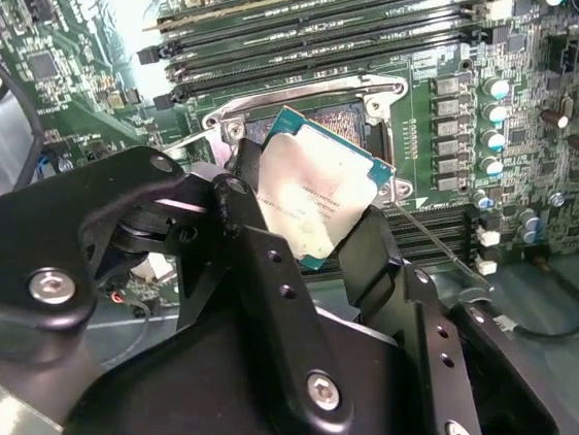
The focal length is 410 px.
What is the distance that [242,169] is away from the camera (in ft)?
0.419

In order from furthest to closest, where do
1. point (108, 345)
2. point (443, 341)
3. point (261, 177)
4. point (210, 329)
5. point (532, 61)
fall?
point (108, 345)
point (532, 61)
point (261, 177)
point (443, 341)
point (210, 329)

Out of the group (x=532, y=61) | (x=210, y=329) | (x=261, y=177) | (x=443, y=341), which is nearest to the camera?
(x=210, y=329)

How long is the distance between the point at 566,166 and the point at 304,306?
0.208 m

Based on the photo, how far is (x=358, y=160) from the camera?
14.0 cm

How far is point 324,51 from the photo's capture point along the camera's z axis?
0.190 m

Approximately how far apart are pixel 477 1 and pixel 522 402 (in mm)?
158

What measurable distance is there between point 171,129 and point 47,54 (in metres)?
0.068

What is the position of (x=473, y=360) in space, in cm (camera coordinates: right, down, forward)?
(4.7, 3.7, 10.5)

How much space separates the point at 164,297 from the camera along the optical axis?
274 millimetres

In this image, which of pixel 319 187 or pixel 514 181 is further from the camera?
pixel 514 181

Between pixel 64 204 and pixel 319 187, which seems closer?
pixel 64 204

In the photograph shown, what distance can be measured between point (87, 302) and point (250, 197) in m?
0.058

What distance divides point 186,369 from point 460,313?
82mm

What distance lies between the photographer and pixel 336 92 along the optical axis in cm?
20.0

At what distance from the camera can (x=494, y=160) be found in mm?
212

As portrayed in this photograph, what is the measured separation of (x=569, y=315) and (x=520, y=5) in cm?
15.5

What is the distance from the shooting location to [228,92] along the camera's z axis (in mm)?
201

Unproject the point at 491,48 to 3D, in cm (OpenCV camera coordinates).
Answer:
(9.4, -7.8, 19.0)

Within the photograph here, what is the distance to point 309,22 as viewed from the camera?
0.602ft

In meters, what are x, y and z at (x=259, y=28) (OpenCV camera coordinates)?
(-0.014, -0.086, 0.185)

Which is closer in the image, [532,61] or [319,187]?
[319,187]

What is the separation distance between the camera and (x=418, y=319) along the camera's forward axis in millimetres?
96
